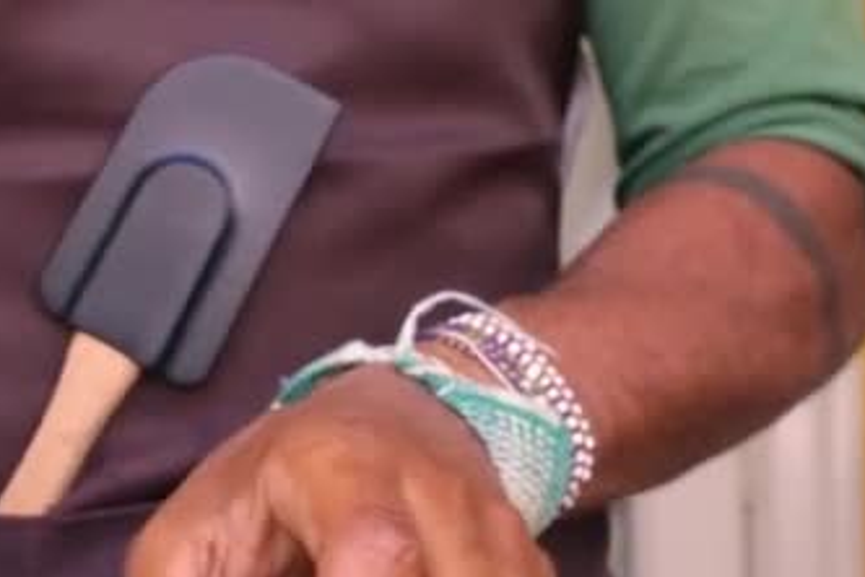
camera range to the kitchen utensil at pixel (167, 248)	1.094 m
distance camera to the beaded bracelet at pixel (481, 409)	0.965 m
pixel (674, 409) z distance from camera	1.076 m
estimated depth of the white beaded bracelet at pixel (523, 380)	1.002 m
